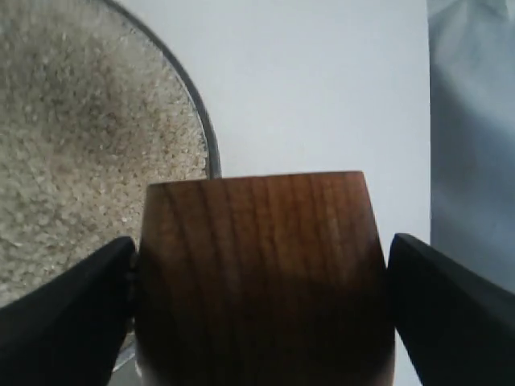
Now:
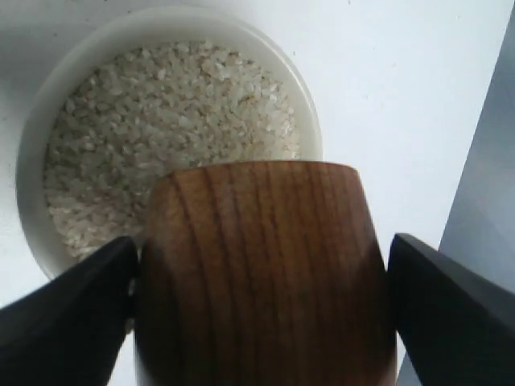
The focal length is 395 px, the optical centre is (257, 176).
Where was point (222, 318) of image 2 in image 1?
moved
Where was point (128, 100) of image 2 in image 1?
out of view
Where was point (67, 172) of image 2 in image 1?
out of view
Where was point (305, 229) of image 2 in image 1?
moved
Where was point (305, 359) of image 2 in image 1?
moved
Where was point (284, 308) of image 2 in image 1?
moved
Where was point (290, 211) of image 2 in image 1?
moved
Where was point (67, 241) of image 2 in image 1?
out of view
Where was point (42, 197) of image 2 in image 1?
out of view
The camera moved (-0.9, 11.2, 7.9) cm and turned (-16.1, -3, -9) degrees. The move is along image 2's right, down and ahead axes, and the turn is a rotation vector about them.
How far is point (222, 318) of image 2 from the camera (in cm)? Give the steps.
In image 1: it moved, so can't triangulate
Depth ≈ 8.0 cm
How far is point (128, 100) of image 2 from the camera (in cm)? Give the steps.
In image 1: out of view, so can't triangulate
Depth ≈ 15.0 cm
